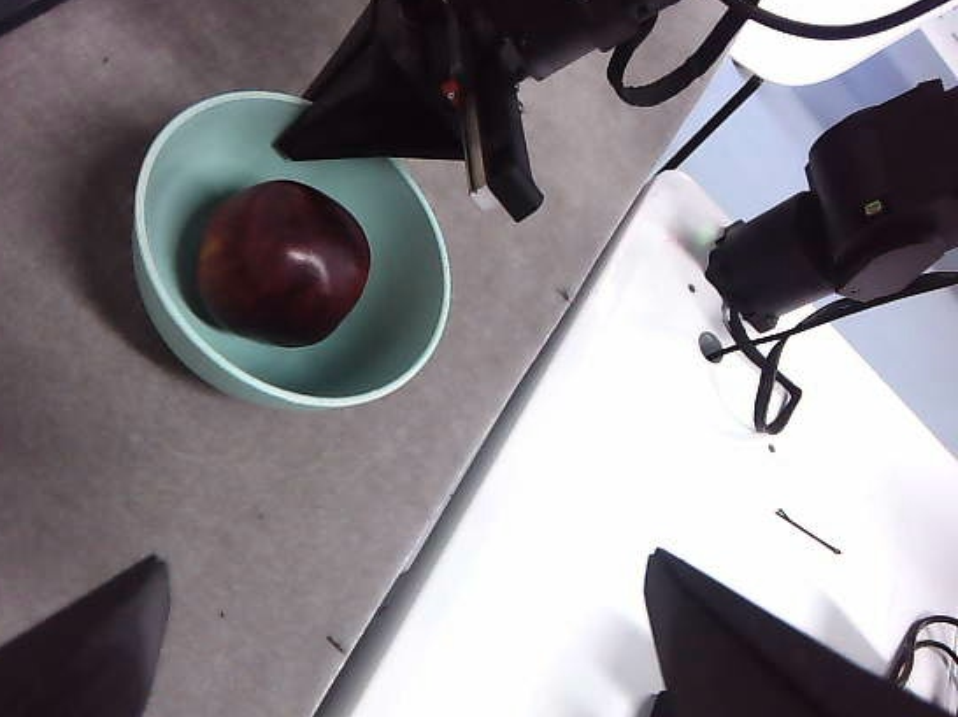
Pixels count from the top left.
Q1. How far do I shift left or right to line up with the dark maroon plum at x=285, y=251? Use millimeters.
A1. left 44 millimeters

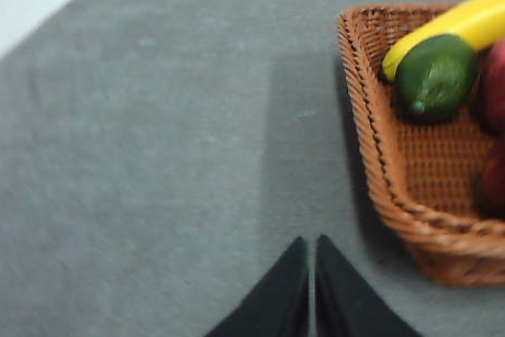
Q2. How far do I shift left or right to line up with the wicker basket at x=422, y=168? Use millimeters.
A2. right 71 millimeters

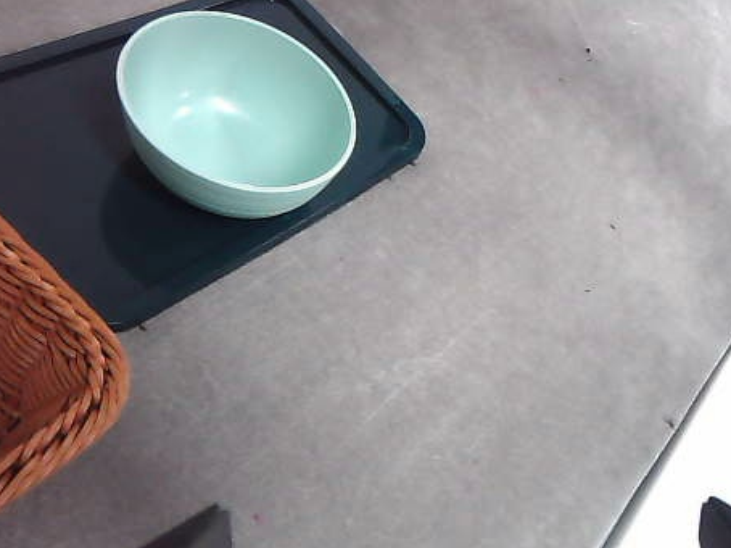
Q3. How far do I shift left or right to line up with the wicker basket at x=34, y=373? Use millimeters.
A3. left 179 millimeters

